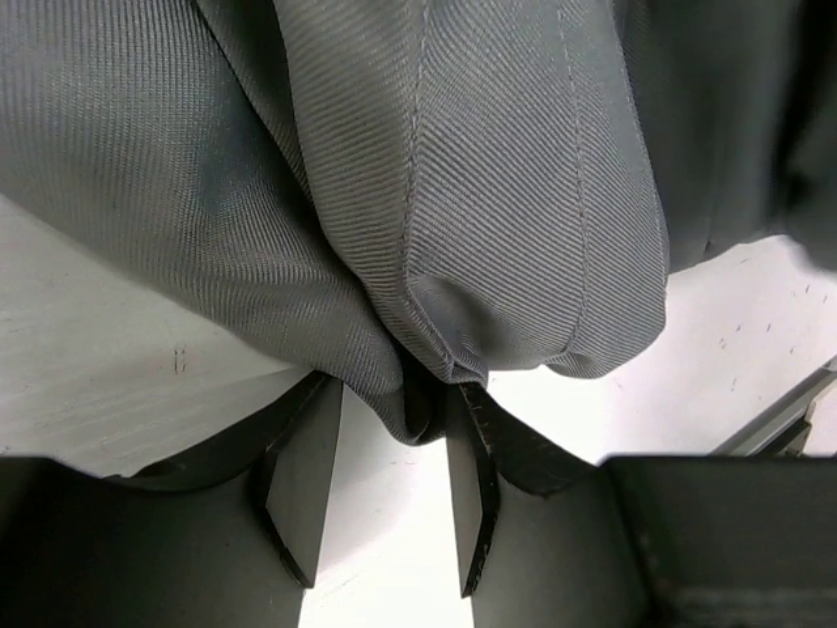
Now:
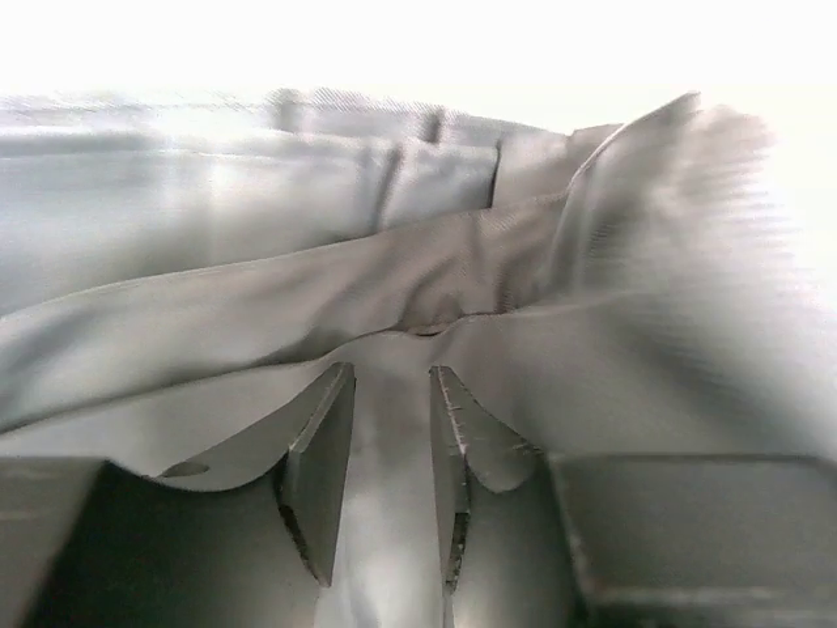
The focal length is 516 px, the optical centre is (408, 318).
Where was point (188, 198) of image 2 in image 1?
out of view
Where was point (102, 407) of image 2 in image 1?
out of view
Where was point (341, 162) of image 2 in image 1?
out of view
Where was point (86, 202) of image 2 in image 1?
out of view
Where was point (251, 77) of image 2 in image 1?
out of view
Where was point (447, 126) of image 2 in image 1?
out of view
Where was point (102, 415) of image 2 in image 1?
out of view
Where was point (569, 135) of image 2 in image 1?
out of view
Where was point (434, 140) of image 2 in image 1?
out of view
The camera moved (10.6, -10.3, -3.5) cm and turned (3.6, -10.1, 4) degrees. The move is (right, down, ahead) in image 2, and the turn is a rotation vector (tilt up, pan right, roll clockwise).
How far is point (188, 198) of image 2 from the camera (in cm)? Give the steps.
Match in image 1: out of view, so can't triangulate
Depth by eye ≈ 15.3 cm
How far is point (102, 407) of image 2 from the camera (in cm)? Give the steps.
Match in image 1: out of view, so can't triangulate
Depth by eye ≈ 15.1 cm
